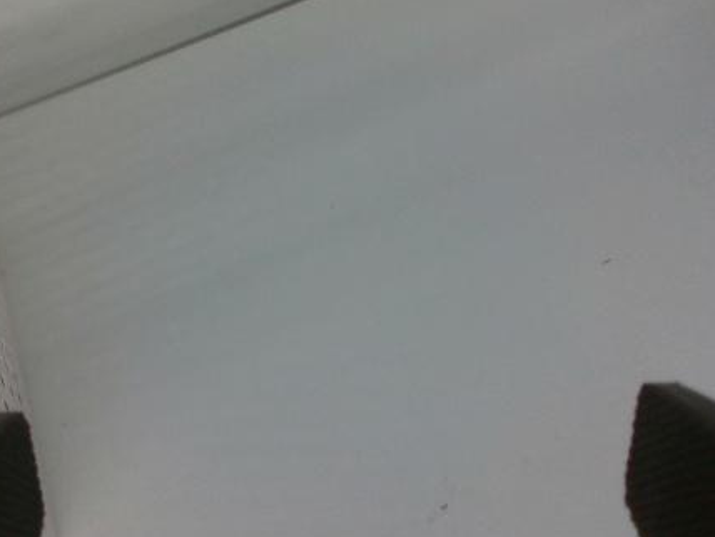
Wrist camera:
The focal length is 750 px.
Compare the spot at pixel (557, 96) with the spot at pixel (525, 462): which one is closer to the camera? The spot at pixel (525, 462).
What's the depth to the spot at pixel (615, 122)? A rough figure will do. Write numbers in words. Fifty-five centimetres.
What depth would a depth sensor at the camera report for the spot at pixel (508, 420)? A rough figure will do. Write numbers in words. Forty-six centimetres.
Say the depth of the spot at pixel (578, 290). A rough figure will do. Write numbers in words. Fifty centimetres.
